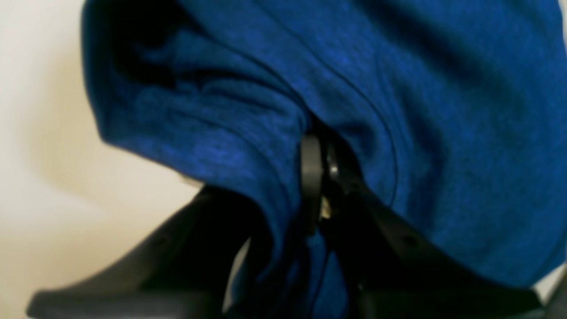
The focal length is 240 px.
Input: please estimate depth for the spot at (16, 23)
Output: 105 millimetres
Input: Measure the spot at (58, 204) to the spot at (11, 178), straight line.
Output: 24 millimetres
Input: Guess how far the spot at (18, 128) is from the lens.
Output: 110 millimetres
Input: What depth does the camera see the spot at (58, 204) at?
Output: 116 millimetres
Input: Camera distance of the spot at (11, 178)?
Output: 112 millimetres
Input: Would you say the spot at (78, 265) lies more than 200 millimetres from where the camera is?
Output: nope
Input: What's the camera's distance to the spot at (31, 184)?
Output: 114 millimetres
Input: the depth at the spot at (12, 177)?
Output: 112 millimetres
